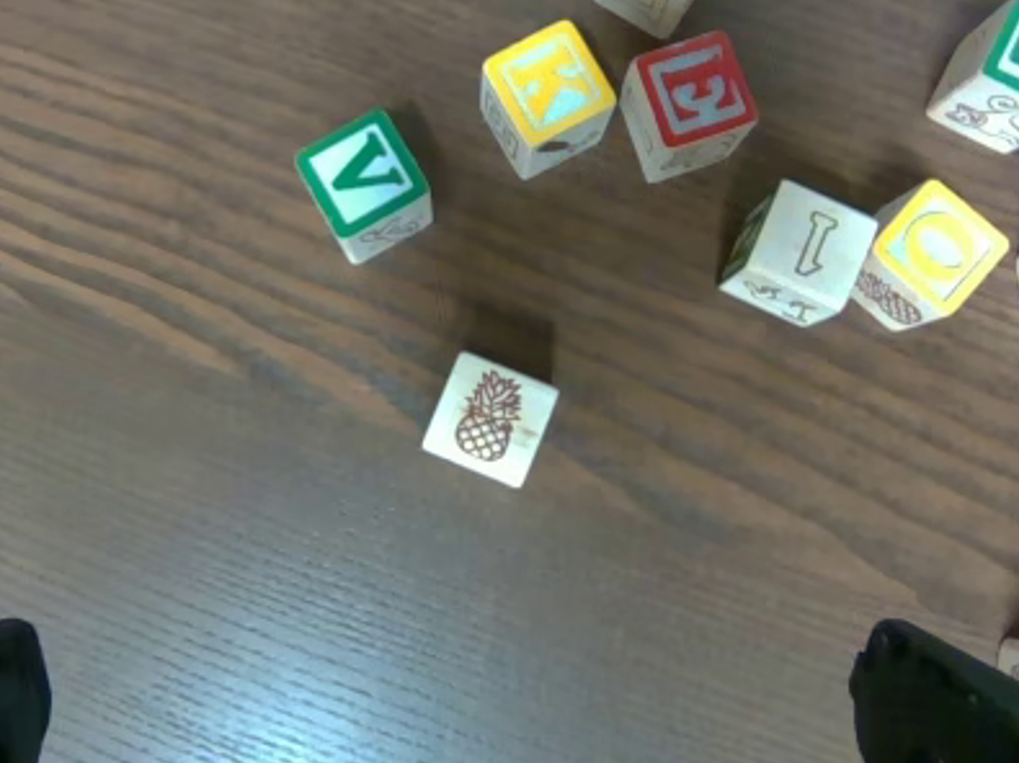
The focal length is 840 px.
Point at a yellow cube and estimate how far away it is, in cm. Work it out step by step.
Location: (937, 248)
Edge pixels: (885, 230), (966, 299)
Size in the image = √((966 − 885)² + (299 − 230)²) = 106 px
Physical size ≈ 3.0 cm
Distance from the camera = focal length × physical size / size in the image = 840 × 3.0 / 106 = 23.8 cm
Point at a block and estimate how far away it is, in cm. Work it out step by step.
Location: (548, 94)
Edge pixels: (519, 45), (574, 156)
Size in the image = √((574 − 519)² + (156 − 45)²) = 124 px
Physical size ≈ 3.7 cm
Distance from the camera = focal length × physical size / size in the image = 840 × 3.7 / 124 = 25.1 cm
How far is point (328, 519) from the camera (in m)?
0.260
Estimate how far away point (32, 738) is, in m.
0.097
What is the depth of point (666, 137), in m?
0.241
